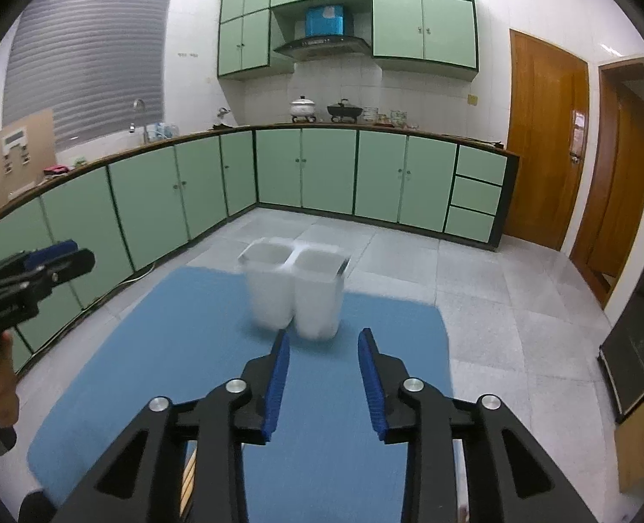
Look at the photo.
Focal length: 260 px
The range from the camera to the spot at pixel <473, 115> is 176 cm.
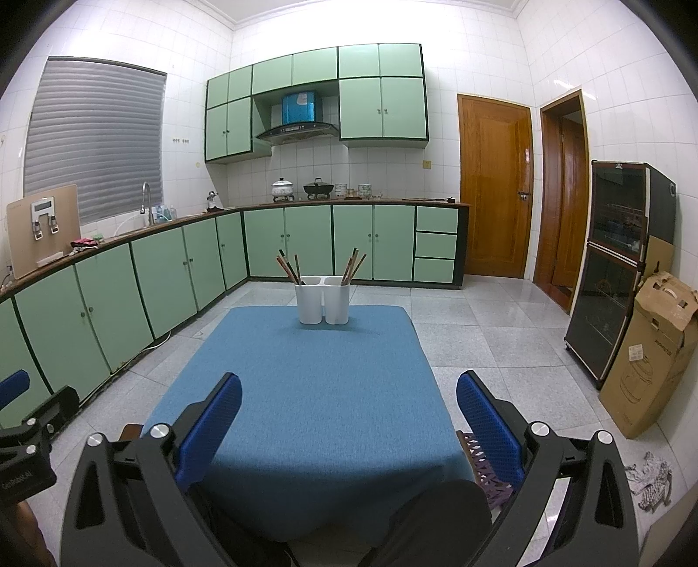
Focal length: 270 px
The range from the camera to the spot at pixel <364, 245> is 239 cm.
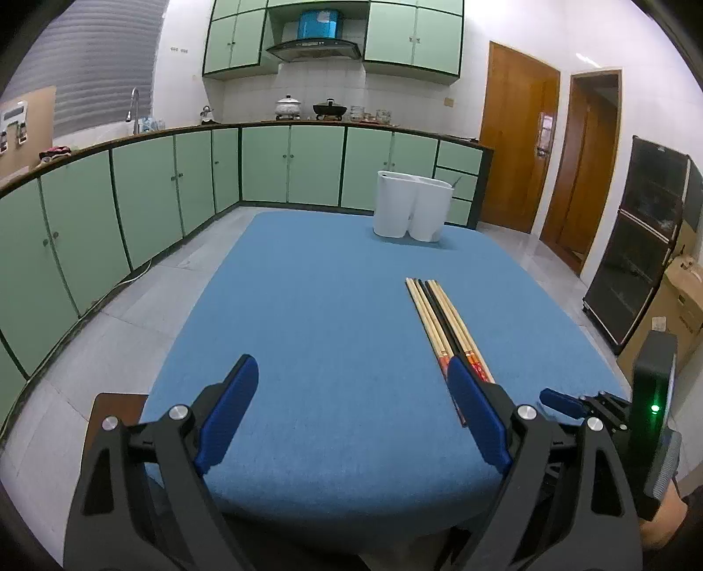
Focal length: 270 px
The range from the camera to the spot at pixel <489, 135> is 216 cm.
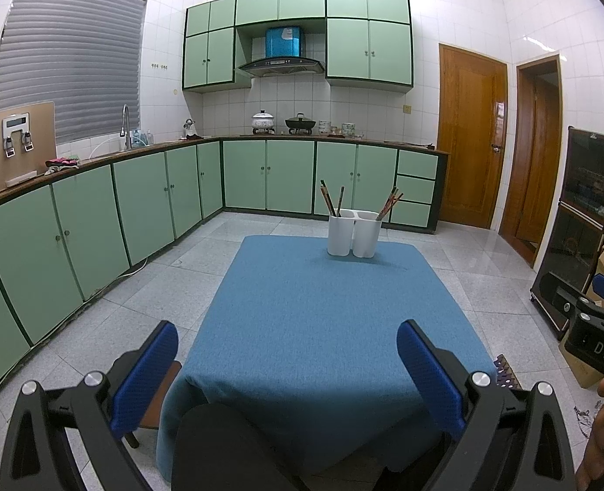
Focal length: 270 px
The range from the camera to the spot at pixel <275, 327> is 51 cm.
